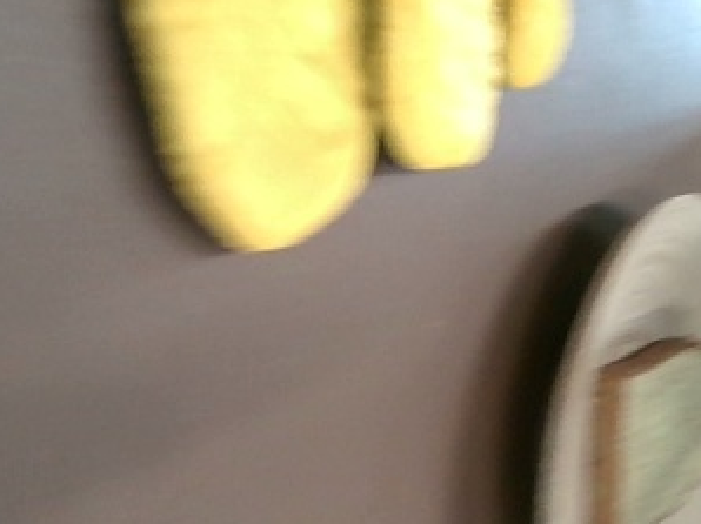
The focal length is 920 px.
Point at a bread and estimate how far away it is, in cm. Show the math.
Position in the image: (659, 400)
Endpoints: (659, 341), (659, 520)
Size in pixels = 520 - 341 = 179 px
Physical size: about 11.3 cm
Depth = focal length * physical size / size in pixels = 920 * 11.3 / 179 = 58.1 cm
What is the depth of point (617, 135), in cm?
52.8
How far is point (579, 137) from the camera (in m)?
0.489
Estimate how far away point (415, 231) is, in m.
0.378
